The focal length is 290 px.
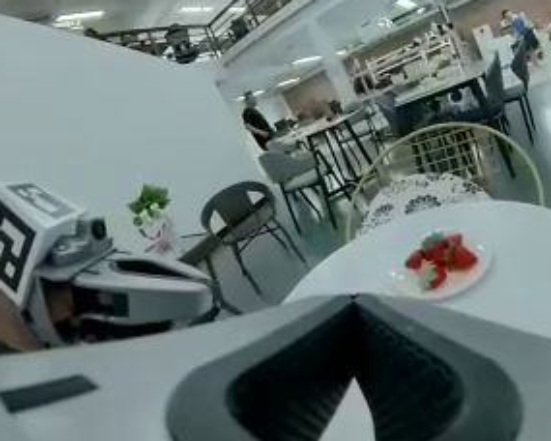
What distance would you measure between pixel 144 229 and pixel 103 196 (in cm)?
171.7

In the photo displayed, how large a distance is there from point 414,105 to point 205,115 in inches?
116.72

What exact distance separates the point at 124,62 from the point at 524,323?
3938mm

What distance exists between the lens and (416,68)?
3.62 m

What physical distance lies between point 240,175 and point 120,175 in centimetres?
163.0

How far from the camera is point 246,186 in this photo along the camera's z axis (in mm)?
2452

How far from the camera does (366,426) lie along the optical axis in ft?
0.81

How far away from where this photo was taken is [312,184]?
92.89 inches

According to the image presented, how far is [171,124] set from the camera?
3426 mm

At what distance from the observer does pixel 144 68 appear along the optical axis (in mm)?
3249

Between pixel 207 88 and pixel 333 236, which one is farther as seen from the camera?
pixel 207 88

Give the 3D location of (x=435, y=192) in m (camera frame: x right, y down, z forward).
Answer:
(0.451, -0.068, 0.748)

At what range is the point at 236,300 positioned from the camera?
7.214ft

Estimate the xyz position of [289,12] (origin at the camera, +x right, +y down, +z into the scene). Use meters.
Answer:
(0.060, -3.522, 4.290)

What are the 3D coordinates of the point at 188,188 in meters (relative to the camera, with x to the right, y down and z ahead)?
(-0.997, -0.342, 3.426)

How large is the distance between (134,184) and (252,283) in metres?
1.61

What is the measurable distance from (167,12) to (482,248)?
7306 mm

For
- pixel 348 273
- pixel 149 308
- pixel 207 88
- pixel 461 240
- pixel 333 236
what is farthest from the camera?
pixel 207 88

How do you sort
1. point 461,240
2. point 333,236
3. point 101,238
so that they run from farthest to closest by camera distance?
point 333,236 > point 461,240 > point 101,238

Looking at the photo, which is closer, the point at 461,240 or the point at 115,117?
the point at 461,240

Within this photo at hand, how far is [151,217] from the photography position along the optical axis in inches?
54.12

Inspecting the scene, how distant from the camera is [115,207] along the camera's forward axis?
278.4 centimetres
